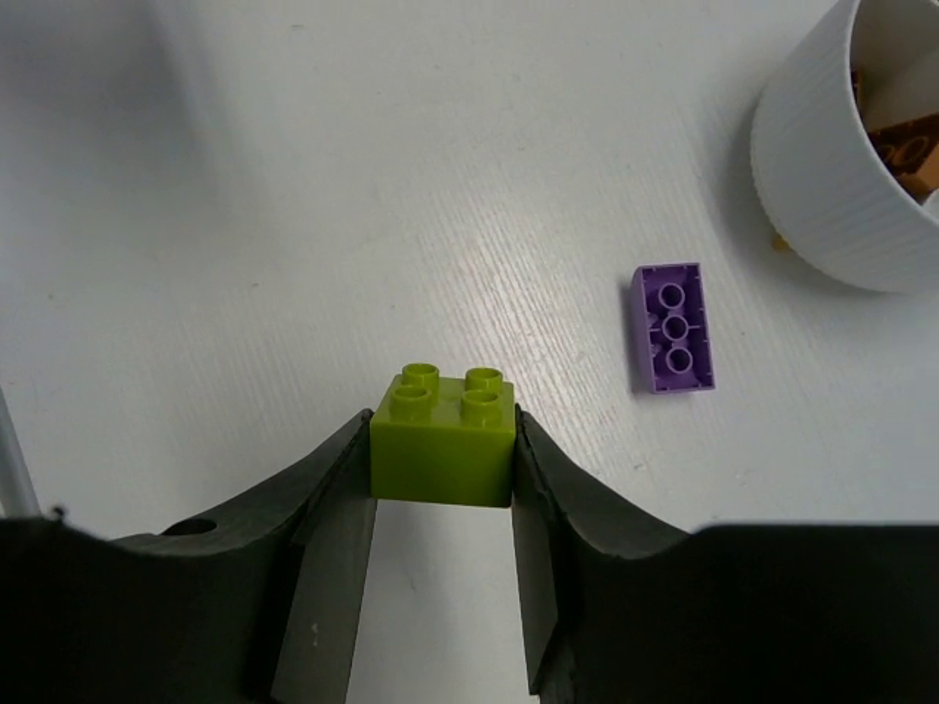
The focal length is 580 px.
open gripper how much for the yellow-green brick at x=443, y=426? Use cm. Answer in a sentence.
The width of the yellow-green brick at x=443, y=426 is 3.1 cm.
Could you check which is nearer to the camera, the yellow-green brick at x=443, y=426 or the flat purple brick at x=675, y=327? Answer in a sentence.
Of the yellow-green brick at x=443, y=426 and the flat purple brick at x=675, y=327, the camera is closer to the yellow-green brick.
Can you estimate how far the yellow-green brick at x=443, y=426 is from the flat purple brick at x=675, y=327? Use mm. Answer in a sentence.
Measured in 3D, the distance from the flat purple brick at x=675, y=327 to the yellow-green brick at x=443, y=426 is 200 mm.
